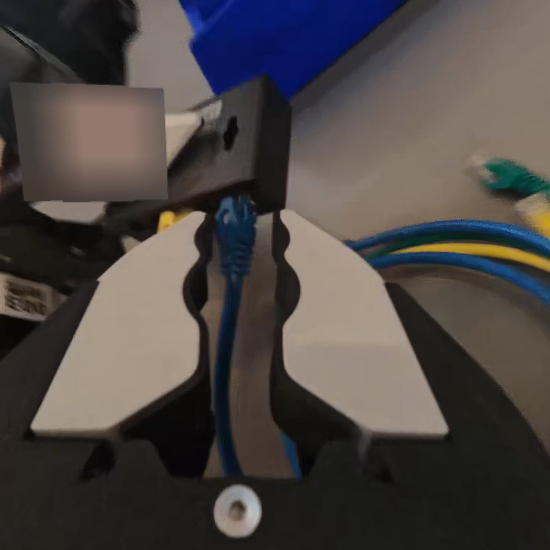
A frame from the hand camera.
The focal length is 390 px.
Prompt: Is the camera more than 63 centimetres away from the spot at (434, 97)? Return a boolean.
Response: False

